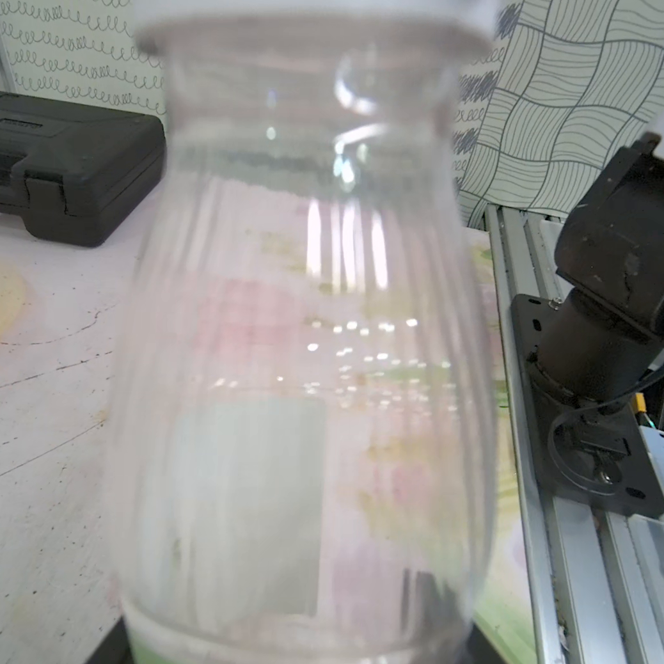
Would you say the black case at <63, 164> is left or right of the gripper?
left
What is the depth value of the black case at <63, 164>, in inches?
14.9 inches
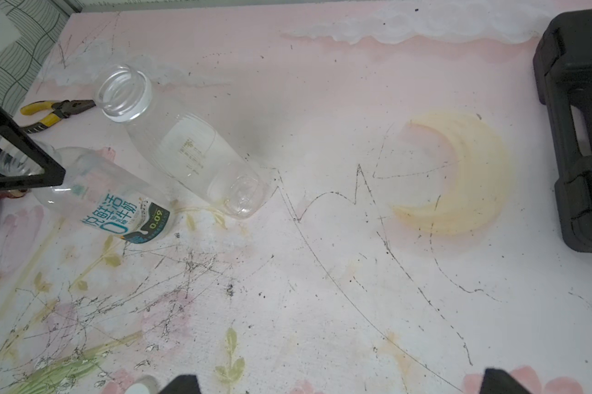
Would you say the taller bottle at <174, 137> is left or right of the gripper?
left
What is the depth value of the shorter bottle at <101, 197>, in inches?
12.2 inches
